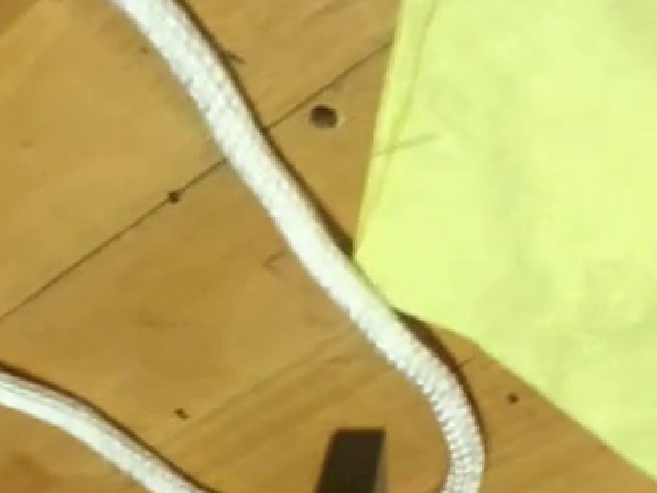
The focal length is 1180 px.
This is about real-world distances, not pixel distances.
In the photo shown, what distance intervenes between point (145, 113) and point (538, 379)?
0.528 feet

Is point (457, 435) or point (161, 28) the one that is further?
point (457, 435)

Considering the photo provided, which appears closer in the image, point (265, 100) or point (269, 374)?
point (265, 100)

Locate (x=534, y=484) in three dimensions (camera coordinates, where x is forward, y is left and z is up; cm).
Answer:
(47.2, -8.4, -9.8)

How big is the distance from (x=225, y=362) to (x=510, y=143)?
0.577 ft

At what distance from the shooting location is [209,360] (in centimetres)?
48.0

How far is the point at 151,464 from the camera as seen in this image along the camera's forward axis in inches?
20.55

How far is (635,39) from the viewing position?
1.022 feet

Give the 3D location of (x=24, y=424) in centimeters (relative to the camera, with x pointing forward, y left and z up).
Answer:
(53.9, 13.2, -8.0)

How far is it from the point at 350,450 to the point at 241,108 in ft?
0.84

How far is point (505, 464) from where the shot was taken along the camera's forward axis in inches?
18.51

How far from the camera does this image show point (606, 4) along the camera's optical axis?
30.9 centimetres

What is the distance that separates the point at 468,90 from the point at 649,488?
0.20m

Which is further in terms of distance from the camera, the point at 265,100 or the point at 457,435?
the point at 457,435

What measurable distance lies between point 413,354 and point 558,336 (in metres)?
0.07

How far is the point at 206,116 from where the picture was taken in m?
0.39

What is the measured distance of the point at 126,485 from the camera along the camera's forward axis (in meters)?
0.55

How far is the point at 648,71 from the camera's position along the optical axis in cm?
31.6

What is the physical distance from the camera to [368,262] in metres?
0.41

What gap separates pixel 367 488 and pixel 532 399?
314 mm

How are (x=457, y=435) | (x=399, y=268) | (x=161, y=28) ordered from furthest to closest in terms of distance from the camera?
1. (x=457, y=435)
2. (x=399, y=268)
3. (x=161, y=28)

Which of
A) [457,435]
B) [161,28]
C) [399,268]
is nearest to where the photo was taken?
[161,28]

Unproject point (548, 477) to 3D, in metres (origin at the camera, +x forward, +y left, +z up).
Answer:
(0.467, -0.089, -0.094)
